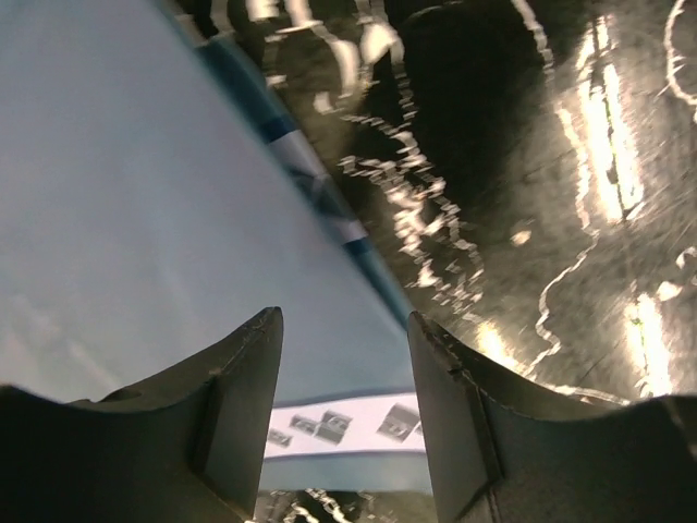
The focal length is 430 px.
(1) camera to pixel (101, 232) distance pls
A. 5.6 centimeters
B. 10.5 centimeters
C. 36.6 centimeters
D. 19.6 centimeters
Solution: D
(2) Judging from the image, how far is pixel (659, 312) from pixel (534, 342)?
A. 4.2 centimeters
B. 5.9 centimeters
Solution: A
(3) i need the depth for pixel (186, 244)
A. 1.8 centimeters
B. 18.5 centimeters
C. 8.5 centimeters
D. 3.9 centimeters
Solution: B
